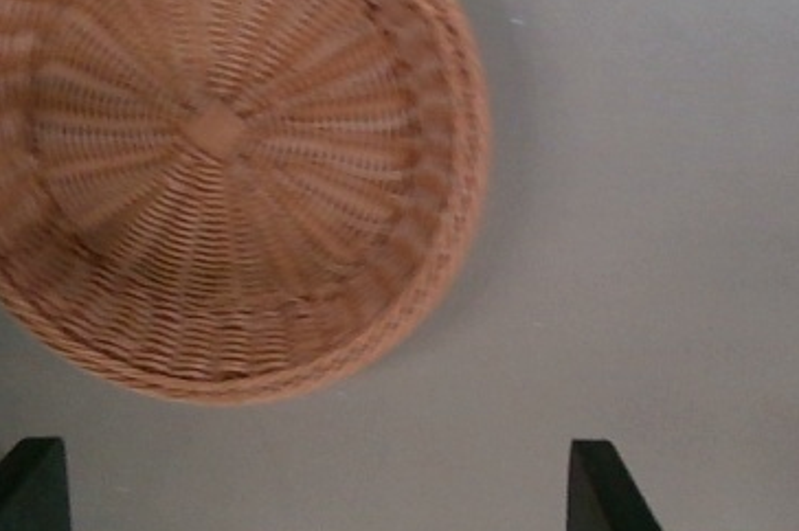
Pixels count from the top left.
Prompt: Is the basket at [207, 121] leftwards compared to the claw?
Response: Yes.

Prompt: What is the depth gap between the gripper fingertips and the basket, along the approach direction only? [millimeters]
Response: The basket is 320 millimeters ahead.

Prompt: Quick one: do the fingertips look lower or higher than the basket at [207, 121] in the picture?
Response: In the picture, the fingertips appear lower than the basket at [207, 121].

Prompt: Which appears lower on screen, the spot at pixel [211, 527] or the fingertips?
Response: In the 2D image, the spot at pixel [211, 527] appears lower than the fingertips.

